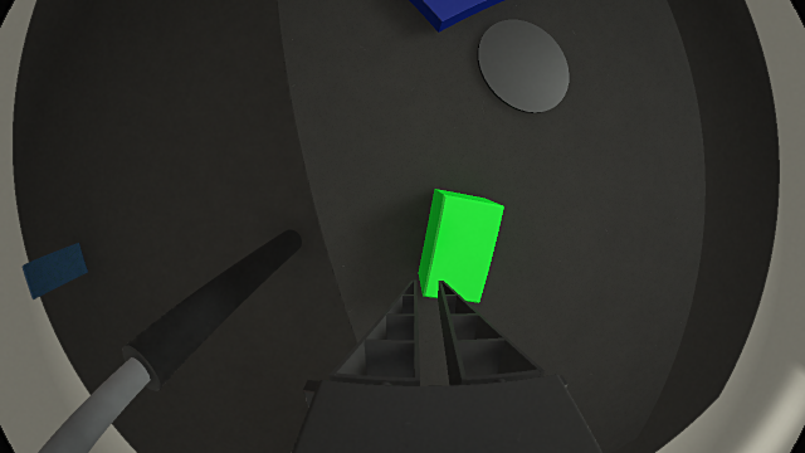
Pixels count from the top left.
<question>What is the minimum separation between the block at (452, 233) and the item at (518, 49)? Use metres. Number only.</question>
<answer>0.08</answer>
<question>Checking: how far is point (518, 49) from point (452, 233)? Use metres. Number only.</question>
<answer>0.18</answer>
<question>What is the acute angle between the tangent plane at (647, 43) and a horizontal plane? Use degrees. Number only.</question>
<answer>0</answer>
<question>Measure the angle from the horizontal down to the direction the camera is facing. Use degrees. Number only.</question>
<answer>77</answer>
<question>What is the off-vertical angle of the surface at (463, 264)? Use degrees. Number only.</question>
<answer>90</answer>
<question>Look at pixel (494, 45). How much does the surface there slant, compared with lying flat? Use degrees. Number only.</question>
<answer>0</answer>
